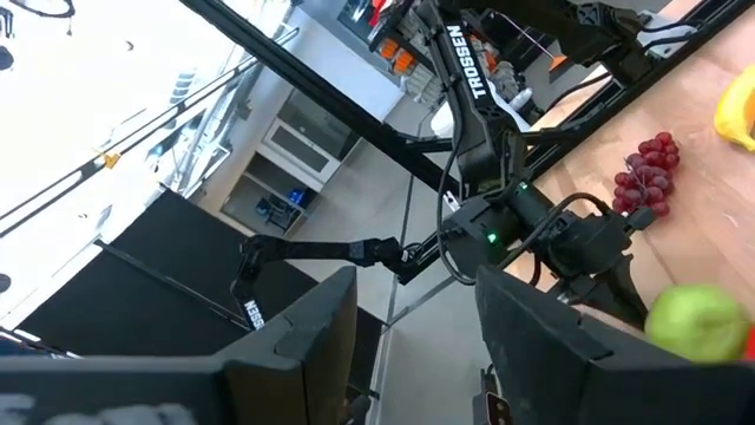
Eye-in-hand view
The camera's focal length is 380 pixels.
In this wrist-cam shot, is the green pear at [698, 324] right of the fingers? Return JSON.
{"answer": true}
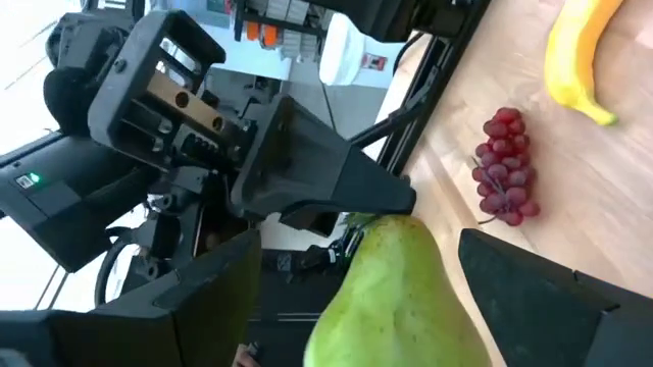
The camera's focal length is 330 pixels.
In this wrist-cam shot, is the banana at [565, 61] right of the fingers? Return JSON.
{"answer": true}
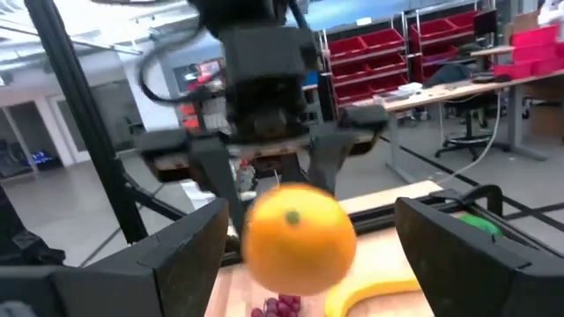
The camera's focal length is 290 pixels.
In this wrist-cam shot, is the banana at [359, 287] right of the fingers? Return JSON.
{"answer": true}
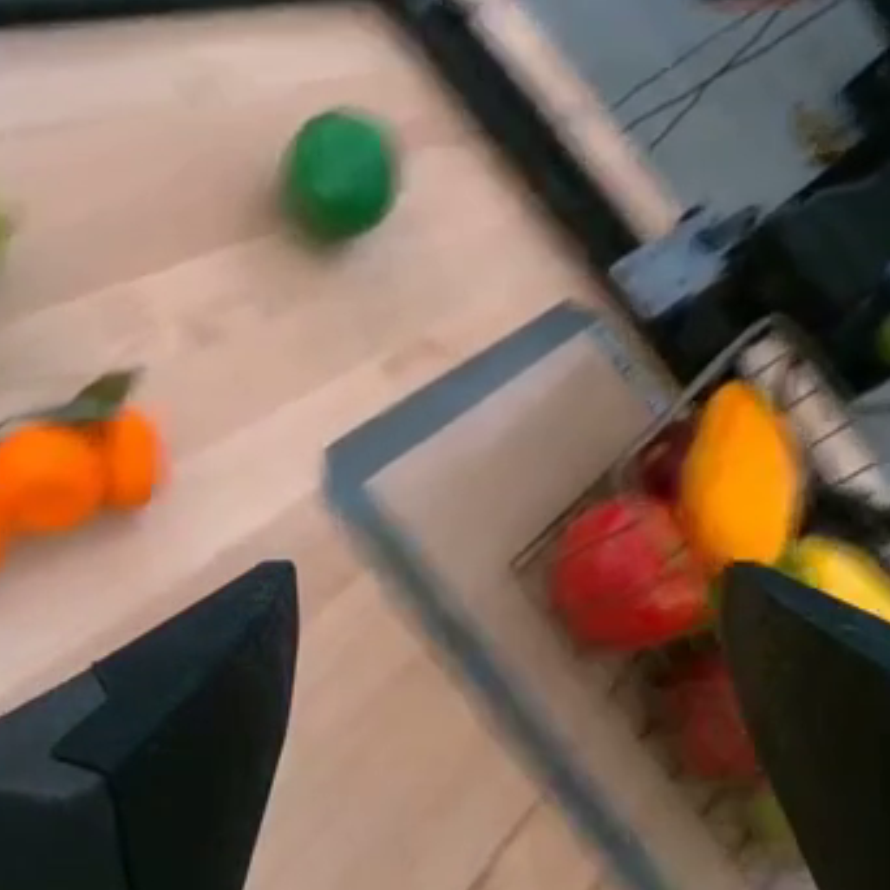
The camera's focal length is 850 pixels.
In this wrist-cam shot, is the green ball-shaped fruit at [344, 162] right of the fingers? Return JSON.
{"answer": false}
